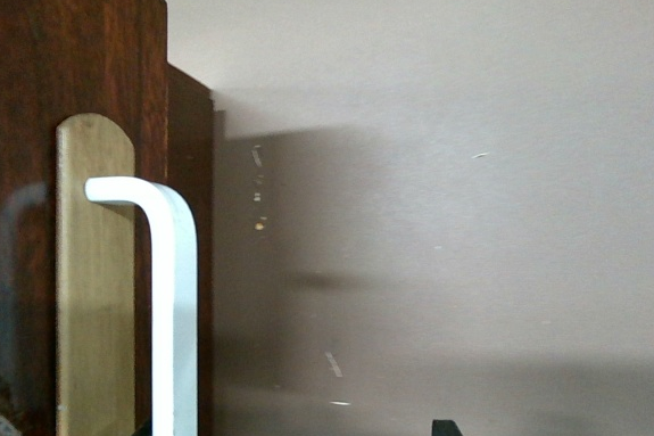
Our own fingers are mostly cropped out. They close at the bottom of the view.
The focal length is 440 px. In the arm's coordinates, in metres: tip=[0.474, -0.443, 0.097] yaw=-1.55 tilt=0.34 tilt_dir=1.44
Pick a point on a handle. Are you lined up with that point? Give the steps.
Handle: at (174, 350)
Where the gripper would land: (373, 359)
Error right in the image: about -0.024 m
Error up in the image: about 0.038 m
Image right, in the arm's axes = (cos(yaw), sin(yaw)) = (cos(-1.55), sin(-1.55)) = (0.021, -1.000)
Image up, in the arm's axes = (-sin(yaw), cos(yaw)) = (1.000, 0.021)
Move = error right * image right + error up * image up = -0.024 * (0.021, -1.000) + 0.038 * (1.000, 0.021) = (0.037, 0.025) m
Target = tip + move = (0.474, -0.443) + (0.037, 0.025) = (0.511, -0.418) m
Distance to move = sqrt(0.037^2 + 0.025^2) = 0.045 m
Lined up (within 0.02 m)? 0.045 >= 0.02, so no
